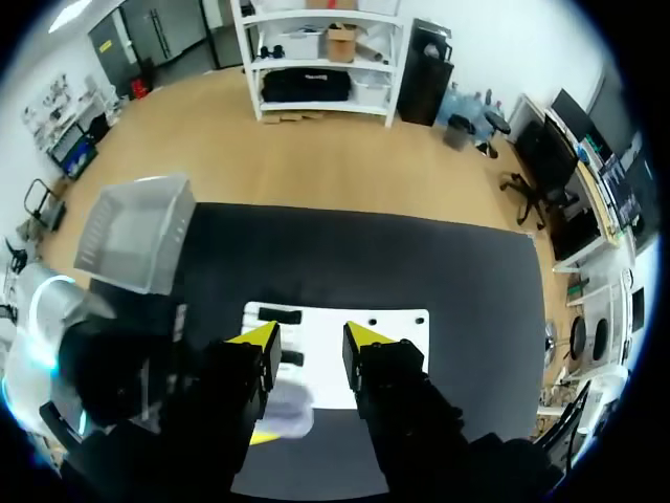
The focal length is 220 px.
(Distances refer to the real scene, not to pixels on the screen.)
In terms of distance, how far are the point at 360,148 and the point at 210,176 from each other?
1.138m

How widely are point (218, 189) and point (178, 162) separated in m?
0.619

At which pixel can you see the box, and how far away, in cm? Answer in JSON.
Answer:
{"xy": [137, 236], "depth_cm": 39.5}

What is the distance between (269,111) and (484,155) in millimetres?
2084

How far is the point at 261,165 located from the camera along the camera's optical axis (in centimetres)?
147.8

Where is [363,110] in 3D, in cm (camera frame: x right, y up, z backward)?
(35.8, 111.6, -157.9)

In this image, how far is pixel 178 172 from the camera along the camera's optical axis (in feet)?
4.871

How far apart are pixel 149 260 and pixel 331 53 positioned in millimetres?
1588

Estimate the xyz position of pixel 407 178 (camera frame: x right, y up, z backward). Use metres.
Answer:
(0.608, 0.462, -1.420)

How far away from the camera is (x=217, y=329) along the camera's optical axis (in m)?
0.321

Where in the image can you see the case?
(285,410)

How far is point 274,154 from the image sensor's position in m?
1.519

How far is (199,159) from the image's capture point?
1532 mm

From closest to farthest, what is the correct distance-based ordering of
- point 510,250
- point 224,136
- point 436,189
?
point 510,250 → point 436,189 → point 224,136

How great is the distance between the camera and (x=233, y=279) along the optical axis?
35.9cm

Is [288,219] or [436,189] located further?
[436,189]

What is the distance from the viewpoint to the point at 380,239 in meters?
0.389

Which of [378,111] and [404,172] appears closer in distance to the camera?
[404,172]

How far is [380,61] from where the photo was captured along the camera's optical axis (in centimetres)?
117.0
